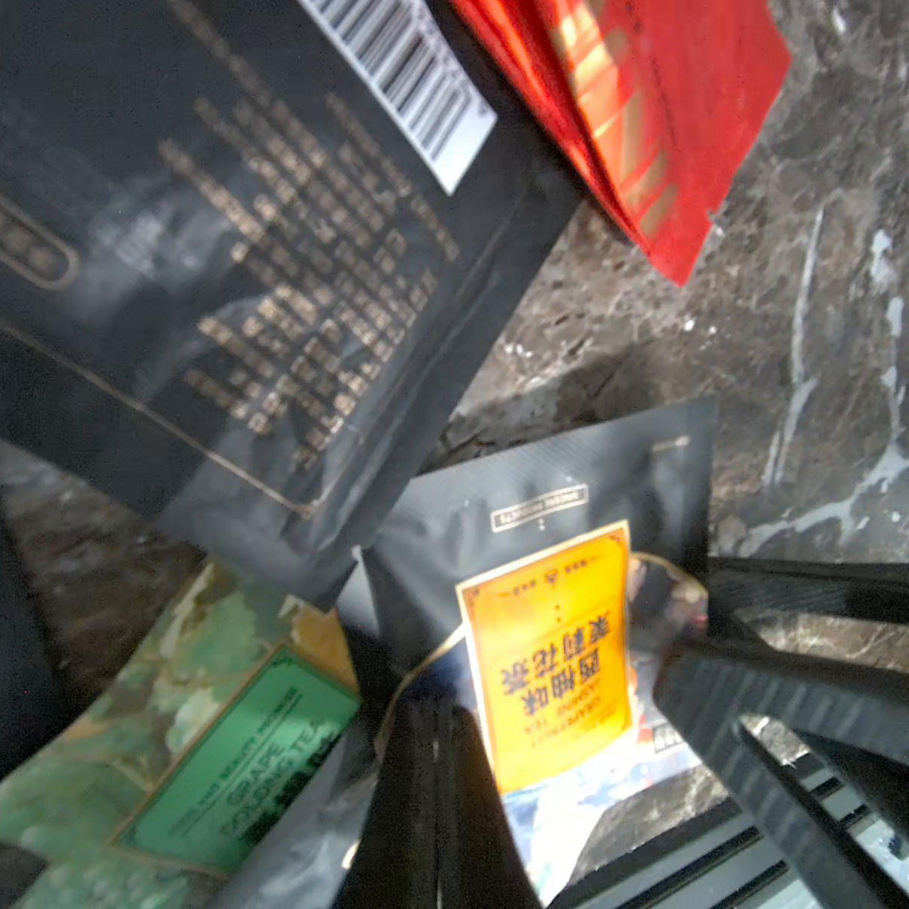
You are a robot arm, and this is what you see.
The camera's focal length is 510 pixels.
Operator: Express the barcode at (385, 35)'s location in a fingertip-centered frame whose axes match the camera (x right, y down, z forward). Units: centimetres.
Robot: [-0.8, -10.1, -2.8]
